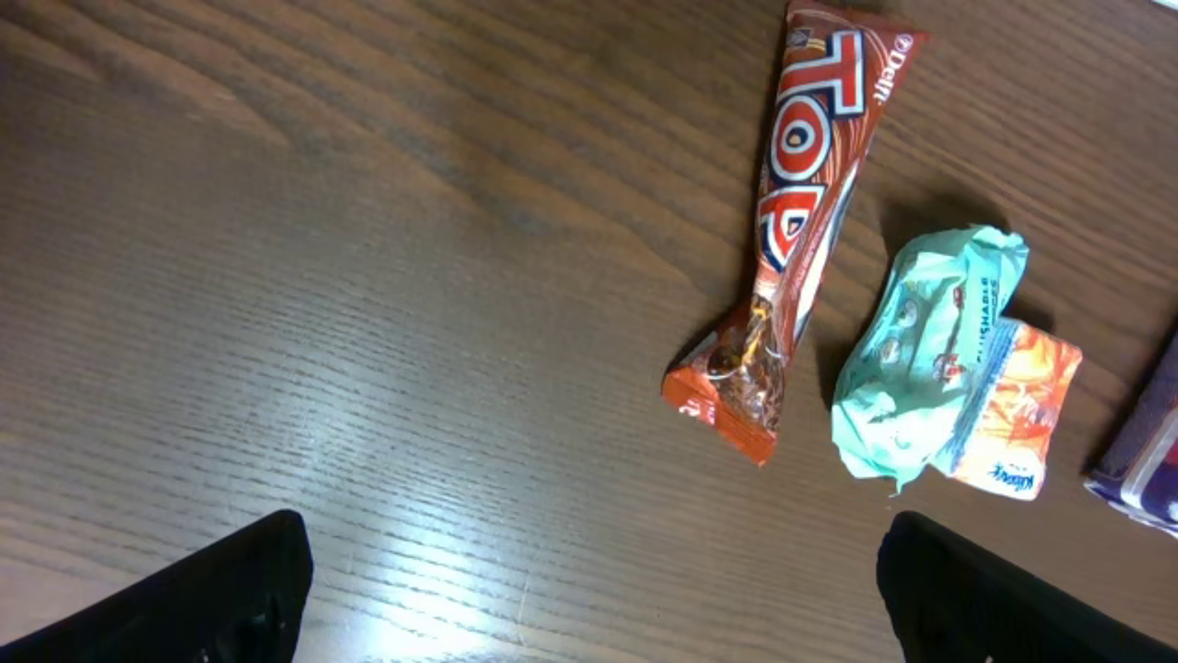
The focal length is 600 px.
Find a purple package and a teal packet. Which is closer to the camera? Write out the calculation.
Purple package: at (1134, 476), depth ≈ 29.6 cm
Teal packet: at (913, 367), depth ≈ 24.6 cm
Depths: 24.6 < 29.6
Closer to the camera: teal packet
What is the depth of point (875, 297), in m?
0.269
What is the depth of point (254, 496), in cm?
23.8
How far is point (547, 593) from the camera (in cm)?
27.0
